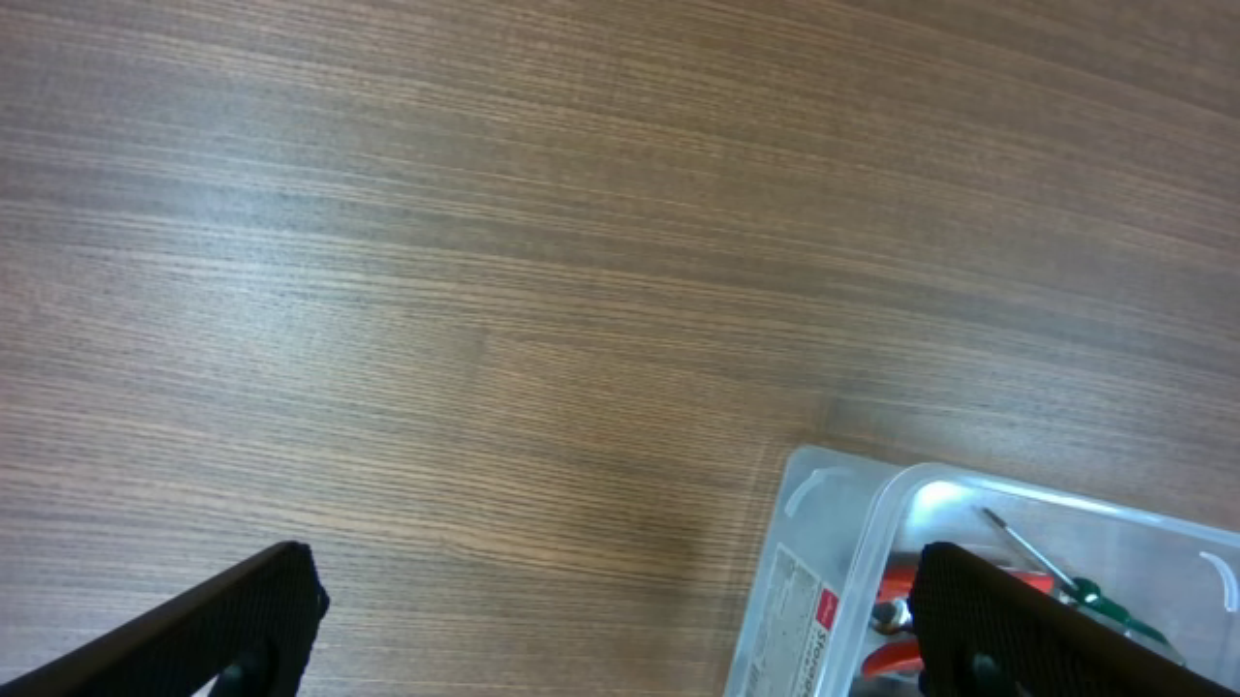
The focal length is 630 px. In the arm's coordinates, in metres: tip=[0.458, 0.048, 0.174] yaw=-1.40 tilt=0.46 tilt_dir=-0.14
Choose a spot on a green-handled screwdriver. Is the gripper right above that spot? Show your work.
Green-handled screwdriver: pixel (1082, 591)
Spot straight below the gripper: (555, 416)
Offset right in the image ≈ 0.266 m
Offset up in the image ≈ -0.092 m
Image right, in the arm's axes = (cos(yaw), sin(yaw)) = (cos(-1.40), sin(-1.40)) = (0.170, -0.985)
Image up, in the arm's axes = (-sin(yaw), cos(yaw)) = (0.985, 0.170)
Move = offset right × image right + offset up × image up = 0.266 × (0.170, -0.985) + (-0.092) × (0.985, 0.170) = (-0.045, -0.278) m
Goal = tip + move = (0.458, 0.048) + (-0.045, -0.278) = (0.413, -0.230) m
Length of the move = √((-0.045)² + (-0.278)²) = 0.282 m
Lined up (within 0.02 m)? 0.282 ≥ 0.02, so no
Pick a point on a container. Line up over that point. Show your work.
Container: pixel (863, 510)
Spot straight below the gripper: (555, 416)
Offset right in the image ≈ 0.097 m
Offset up in the image ≈ -0.021 m
Image right, in the arm's axes = (cos(yaw), sin(yaw)) = (cos(-1.40), sin(-1.40)) = (0.170, -0.985)
Image up, in the arm's axes = (-sin(yaw), cos(yaw)) = (0.985, 0.170)
Move = offset right × image right + offset up × image up = 0.097 × (0.170, -0.985) + (-0.021) × (0.985, 0.170) = (-0.004, -0.099) m
Goal = tip + move = (0.458, 0.048) + (-0.004, -0.099) = (0.454, -0.051) m
Length of the move = √((-0.004)² + (-0.099)²) = 0.099 m
Lined up to begin with (within 0.02 m)? 0.099 ≥ 0.02, so no
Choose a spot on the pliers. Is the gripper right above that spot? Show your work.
Pliers: pixel (898, 657)
Spot straight below the gripper: (555, 416)
Offset right in the image ≈ 0.159 m
Offset up in the image ≈ -0.113 m
Image right, in the arm's axes = (cos(yaw), sin(yaw)) = (cos(-1.40), sin(-1.40)) = (0.170, -0.985)
Image up, in the arm's axes = (-sin(yaw), cos(yaw)) = (0.985, 0.170)
Move = offset right × image right + offset up × image up = 0.159 × (0.170, -0.985) + (-0.113) × (0.985, 0.170) = (-0.084, -0.176) m
Goal = tip + move = (0.458, 0.048) + (-0.084, -0.176) = (0.374, -0.128) m
Length of the move = √((-0.084)² + (-0.176)²) = 0.195 m
Lined up (within 0.02 m)? 0.195 ≥ 0.02, so no
